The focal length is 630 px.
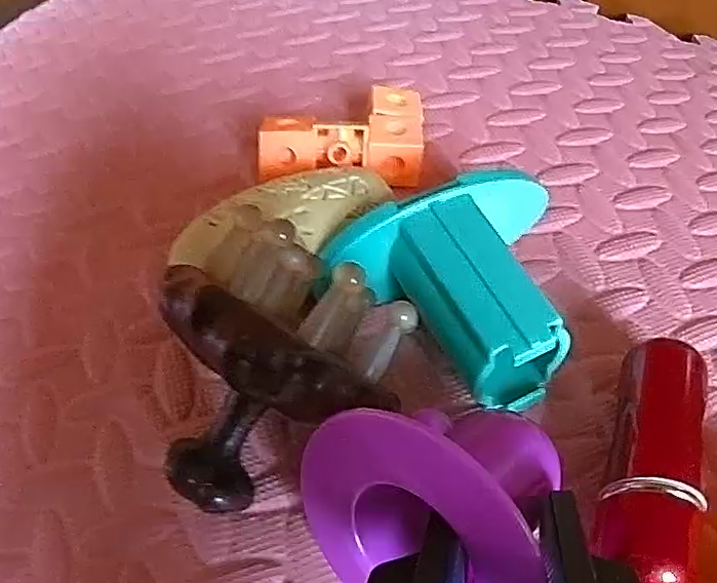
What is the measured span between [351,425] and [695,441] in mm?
88

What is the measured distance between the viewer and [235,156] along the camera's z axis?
0.842ft

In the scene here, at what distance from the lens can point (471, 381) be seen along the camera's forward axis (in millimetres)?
157

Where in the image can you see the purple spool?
(402, 498)

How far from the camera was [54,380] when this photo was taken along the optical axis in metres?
0.19

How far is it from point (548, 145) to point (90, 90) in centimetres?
23.5

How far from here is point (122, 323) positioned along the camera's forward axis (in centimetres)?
20.0

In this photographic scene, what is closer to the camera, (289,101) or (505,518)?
(505,518)

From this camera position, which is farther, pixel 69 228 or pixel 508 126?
pixel 508 126

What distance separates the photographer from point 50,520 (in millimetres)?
154

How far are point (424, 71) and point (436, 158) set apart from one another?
0.07 metres

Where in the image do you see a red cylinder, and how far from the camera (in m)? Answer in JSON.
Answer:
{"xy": [654, 447], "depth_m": 0.135}

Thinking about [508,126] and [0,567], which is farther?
[508,126]

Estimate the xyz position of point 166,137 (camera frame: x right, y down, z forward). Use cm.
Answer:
(-8.8, -6.9, 27.0)

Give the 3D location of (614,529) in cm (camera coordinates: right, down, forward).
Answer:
(5.6, 5.3, 12.6)

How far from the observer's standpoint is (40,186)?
254 mm

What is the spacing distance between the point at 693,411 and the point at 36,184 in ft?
0.88

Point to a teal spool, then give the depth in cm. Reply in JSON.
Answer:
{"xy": [474, 282], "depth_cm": 15.9}

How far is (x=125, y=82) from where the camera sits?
308 mm

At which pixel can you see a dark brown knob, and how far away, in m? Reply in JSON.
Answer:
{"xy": [248, 364], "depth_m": 0.122}

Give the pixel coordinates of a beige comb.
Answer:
(289, 231)

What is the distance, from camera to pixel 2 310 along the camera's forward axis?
20.7 centimetres
